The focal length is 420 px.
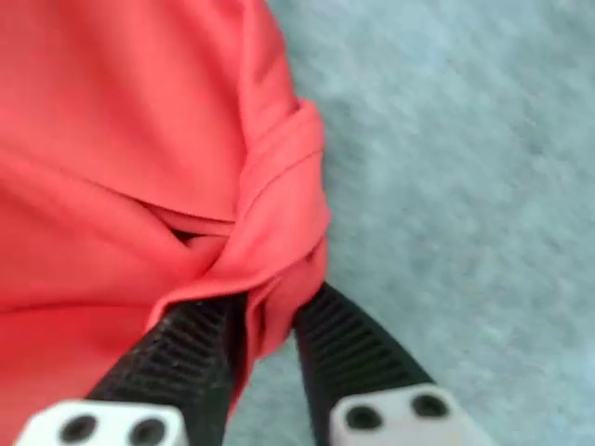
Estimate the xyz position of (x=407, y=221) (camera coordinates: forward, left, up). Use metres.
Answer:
(0.140, -0.038, -0.001)

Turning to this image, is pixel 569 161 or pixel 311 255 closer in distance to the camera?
pixel 311 255

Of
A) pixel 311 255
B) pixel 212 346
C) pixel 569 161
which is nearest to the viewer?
pixel 212 346

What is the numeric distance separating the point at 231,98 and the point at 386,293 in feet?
0.274

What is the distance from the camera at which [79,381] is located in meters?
0.122

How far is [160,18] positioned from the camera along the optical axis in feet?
0.340

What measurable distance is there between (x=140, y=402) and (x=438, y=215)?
10.5 centimetres

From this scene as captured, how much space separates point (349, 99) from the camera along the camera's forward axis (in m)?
0.122

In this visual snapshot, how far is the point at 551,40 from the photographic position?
0.417ft

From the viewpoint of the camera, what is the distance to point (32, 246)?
0.115 meters

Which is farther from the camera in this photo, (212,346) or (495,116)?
(495,116)

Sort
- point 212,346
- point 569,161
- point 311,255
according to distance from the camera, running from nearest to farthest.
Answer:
point 212,346 < point 311,255 < point 569,161

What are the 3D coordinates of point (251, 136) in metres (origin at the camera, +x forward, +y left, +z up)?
(0.111, 0.011, 0.021)

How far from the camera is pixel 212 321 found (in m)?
0.102

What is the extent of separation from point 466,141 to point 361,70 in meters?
0.042

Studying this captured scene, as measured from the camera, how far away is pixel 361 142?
5.00 inches

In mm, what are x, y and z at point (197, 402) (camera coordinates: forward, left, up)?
(80, 18, -35)

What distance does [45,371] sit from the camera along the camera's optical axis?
12.0cm

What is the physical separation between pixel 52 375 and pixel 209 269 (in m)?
0.053

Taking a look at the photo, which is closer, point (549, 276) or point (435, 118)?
point (435, 118)

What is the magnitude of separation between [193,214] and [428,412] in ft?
0.253

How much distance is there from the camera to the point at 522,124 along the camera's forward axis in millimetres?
135
